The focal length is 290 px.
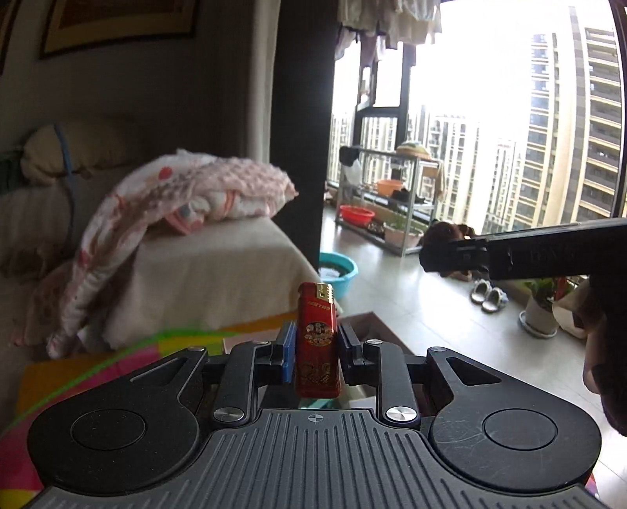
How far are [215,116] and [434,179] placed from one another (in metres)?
1.752

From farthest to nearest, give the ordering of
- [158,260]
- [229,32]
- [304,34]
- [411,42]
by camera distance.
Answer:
[411,42] > [304,34] > [229,32] > [158,260]

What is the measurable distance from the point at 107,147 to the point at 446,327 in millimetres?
1675

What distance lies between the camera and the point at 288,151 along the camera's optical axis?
92.9 cm

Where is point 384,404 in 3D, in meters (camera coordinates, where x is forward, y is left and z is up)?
(0.065, -0.018, -0.036)

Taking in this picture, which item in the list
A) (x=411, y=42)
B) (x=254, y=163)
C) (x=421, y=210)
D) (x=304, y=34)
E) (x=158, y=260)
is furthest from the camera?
(x=421, y=210)

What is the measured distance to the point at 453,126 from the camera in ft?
6.911

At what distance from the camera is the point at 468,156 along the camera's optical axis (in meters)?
2.071

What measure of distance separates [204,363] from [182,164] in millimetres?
486

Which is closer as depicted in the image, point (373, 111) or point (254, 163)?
point (254, 163)

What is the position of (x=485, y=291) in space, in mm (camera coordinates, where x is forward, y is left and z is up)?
(1627, -1087, -209)

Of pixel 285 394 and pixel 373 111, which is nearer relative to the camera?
pixel 285 394

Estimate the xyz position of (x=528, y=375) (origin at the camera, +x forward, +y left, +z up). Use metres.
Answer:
(1.027, -1.011, -0.553)

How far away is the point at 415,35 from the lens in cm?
145.3

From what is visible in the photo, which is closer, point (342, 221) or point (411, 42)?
point (411, 42)

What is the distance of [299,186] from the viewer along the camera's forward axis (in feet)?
3.293

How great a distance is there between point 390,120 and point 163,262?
2768mm

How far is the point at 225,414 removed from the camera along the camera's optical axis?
6.0cm

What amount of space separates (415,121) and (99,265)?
266.5 centimetres

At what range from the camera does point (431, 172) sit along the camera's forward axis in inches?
81.33

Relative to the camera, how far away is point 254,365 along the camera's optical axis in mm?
88

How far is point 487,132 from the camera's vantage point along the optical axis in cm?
189.4

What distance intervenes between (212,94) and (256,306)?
81.6 cm
